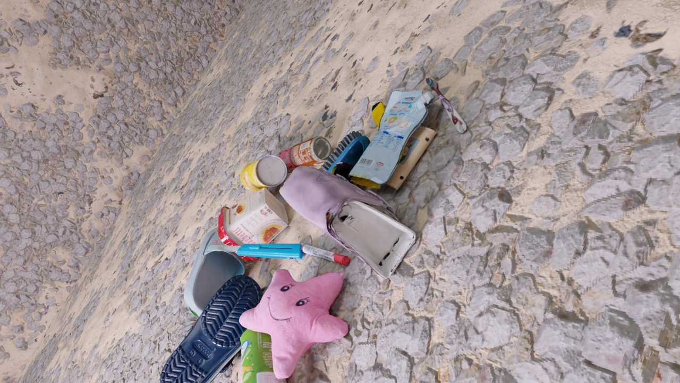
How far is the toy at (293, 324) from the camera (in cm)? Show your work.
Edge pixels: (258, 332), (338, 273)
True size parallel to the image plane: about 15.9 cm
Size in the image = sqrt((338 - 258)^2 + (332 - 273)^2) = 99 px
Focal length: about 490 px
Depth = focal length * true size / size in the image = 490 * 15.9 / 99 = 78.7 cm
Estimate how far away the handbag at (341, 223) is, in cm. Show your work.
Edge pixels: (292, 170), (405, 255)
True size parallel to the image plane: about 21.9 cm
Size in the image = sqrt((405 - 292)^2 + (255 - 170)^2) = 141 px
Depth = focal length * true size / size in the image = 490 * 21.9 / 141 = 76.1 cm
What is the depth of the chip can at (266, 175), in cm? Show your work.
Edge pixels: (240, 173), (287, 173)
True size parallel to the image plane: about 11.0 cm
Size in the image = 287 - 240 = 47 px
Depth = focal length * true size / size in the image = 490 * 11.0 / 47 = 114.7 cm
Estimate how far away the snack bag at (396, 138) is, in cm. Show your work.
Edge pixels: (424, 92), (374, 187)
True size parallel to the image plane: about 18.3 cm
Size in the image = sqrt((424 - 374)^2 + (187 - 92)^2) = 107 px
Depth = focal length * true size / size in the image = 490 * 18.3 / 107 = 83.8 cm
